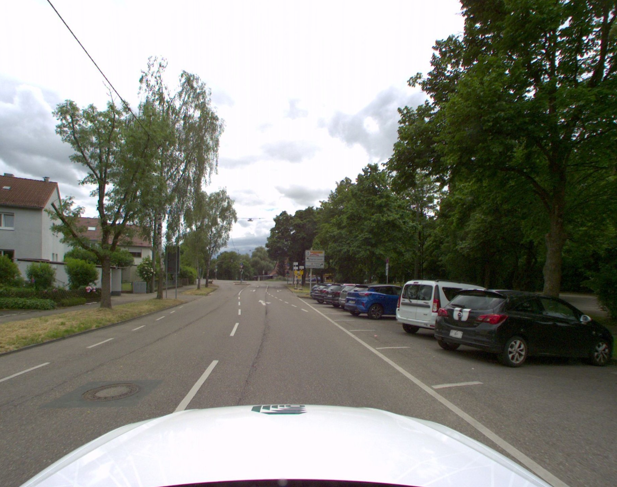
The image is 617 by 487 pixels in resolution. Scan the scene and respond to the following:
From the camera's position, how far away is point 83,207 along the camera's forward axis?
43.0 ft

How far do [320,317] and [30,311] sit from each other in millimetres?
13373

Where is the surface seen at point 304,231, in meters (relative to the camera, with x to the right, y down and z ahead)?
(-0.90, -1.99, 58.48)

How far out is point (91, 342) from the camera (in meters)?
8.18

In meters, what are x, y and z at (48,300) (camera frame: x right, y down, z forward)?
(-13.00, 2.74, 14.83)

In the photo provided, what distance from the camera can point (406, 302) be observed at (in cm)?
980

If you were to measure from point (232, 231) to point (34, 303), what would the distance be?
33180mm

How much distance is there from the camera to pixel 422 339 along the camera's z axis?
899 cm

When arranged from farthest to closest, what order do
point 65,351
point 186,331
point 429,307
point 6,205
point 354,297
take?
point 6,205
point 354,297
point 186,331
point 429,307
point 65,351

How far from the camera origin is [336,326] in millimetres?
10808

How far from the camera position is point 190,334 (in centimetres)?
932

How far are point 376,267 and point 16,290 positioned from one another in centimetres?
2402

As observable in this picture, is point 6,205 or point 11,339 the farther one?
point 6,205

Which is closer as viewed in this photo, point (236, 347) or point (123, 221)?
point (236, 347)

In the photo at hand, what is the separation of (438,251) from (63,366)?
30813mm

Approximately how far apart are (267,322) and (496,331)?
7817 mm

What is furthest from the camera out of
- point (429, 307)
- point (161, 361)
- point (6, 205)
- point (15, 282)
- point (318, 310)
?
point (6, 205)

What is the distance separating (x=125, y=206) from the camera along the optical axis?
46.2 ft

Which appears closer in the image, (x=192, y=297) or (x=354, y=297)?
(x=354, y=297)

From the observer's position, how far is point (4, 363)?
5909 millimetres

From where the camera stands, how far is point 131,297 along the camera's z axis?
24915 millimetres

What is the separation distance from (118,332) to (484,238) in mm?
18515

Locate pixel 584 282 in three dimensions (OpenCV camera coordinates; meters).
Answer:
(11.61, 1.74, 15.15)
